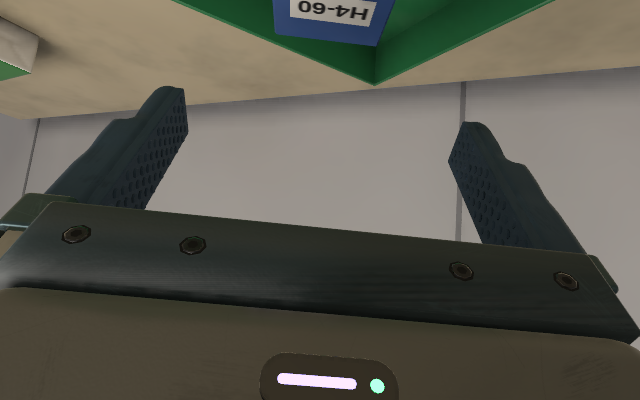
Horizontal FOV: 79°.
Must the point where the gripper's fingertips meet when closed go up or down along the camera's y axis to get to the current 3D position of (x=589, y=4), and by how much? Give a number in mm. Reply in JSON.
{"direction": "up", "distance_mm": 146}

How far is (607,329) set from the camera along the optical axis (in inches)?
2.66

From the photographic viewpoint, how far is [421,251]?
0.253 ft

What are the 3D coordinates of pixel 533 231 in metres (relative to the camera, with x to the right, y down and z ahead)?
(0.059, 0.009, 0.107)

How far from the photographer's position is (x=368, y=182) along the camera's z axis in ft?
1.869

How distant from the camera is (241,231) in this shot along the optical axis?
0.249 ft

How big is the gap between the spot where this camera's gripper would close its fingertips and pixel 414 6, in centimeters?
27.4

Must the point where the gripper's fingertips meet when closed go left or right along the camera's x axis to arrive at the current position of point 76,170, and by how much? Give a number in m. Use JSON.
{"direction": "left", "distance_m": 0.066}

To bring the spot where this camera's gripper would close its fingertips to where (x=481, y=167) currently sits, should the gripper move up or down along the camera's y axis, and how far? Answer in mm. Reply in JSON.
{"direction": "down", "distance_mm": 19}

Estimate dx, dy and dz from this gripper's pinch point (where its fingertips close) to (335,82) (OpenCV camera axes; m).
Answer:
(0.021, -0.135, 0.390)

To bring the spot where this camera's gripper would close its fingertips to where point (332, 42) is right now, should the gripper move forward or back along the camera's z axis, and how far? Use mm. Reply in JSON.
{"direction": "forward", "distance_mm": 247}

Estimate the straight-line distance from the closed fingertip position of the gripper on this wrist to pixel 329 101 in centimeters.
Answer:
47.4

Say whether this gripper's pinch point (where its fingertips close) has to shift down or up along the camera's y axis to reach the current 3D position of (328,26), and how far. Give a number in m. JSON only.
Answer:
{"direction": "up", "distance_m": 0.064}

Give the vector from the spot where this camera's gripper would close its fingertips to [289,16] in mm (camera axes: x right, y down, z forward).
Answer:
(-17, -67, 46)

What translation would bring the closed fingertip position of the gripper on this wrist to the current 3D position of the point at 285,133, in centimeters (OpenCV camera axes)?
(-5.8, -7.8, 47.7)

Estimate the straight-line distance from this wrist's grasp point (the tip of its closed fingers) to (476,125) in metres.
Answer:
0.061

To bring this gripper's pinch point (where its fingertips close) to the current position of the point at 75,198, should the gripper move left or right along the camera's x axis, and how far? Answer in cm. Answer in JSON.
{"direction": "left", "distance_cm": 6.1}

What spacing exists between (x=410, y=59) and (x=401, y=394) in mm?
388

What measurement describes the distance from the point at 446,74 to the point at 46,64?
1.879 ft

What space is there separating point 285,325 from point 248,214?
588 mm
